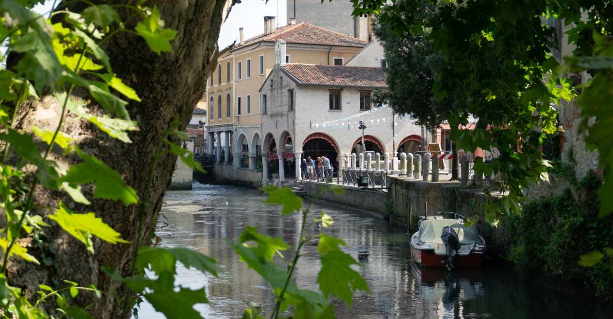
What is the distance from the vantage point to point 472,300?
13.2 m

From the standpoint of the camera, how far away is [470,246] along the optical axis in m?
16.1

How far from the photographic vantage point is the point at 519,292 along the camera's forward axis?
13375mm

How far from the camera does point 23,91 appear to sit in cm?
118

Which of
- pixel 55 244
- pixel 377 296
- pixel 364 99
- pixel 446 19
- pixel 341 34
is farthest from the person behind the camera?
pixel 341 34

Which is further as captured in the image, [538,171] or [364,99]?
[364,99]

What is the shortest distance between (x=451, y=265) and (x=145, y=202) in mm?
15529

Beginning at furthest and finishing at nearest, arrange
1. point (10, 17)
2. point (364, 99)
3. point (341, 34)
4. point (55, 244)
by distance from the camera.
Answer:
point (341, 34), point (364, 99), point (55, 244), point (10, 17)

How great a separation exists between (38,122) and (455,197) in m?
18.8

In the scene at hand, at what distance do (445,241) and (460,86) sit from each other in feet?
40.0

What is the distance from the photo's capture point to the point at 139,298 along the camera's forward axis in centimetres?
358

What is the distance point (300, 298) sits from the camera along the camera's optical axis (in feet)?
3.70

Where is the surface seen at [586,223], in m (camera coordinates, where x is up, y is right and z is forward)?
(-1.05, 4.61, 12.09)

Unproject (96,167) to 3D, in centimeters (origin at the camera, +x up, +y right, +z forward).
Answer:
(-1, -30, 106)

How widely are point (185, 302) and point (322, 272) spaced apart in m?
0.32

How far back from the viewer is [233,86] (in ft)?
161

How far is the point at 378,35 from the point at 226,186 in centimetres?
2159

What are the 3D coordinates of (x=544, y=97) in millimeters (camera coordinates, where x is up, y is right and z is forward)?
(361, 1381, 4254)

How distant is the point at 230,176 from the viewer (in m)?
47.7

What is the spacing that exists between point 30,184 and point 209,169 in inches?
1837

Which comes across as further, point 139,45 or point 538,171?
point 538,171

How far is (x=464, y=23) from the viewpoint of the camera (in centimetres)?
423
